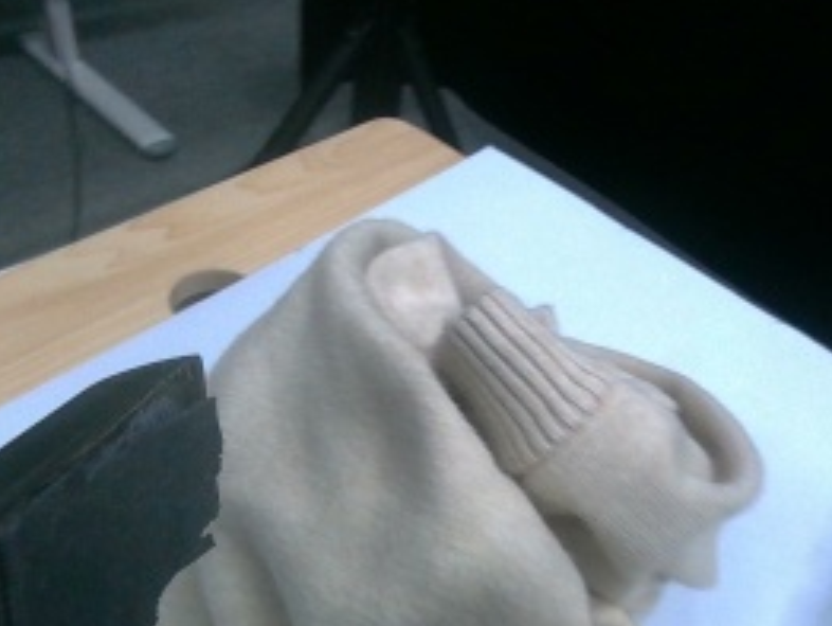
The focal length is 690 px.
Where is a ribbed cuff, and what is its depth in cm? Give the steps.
Position in the image: (528, 386)
Opposite edges: (457, 324), (567, 434)
Apparent span = √((567 − 457)² + (434 − 324)²) = 156 px
True span ≈ 4.1 cm
Depth = focal length × true span ÷ apparent span = 690 × 4.1 ÷ 156 = 18.1 cm
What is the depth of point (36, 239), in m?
1.24
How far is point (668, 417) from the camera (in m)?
0.19
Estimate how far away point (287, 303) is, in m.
0.22
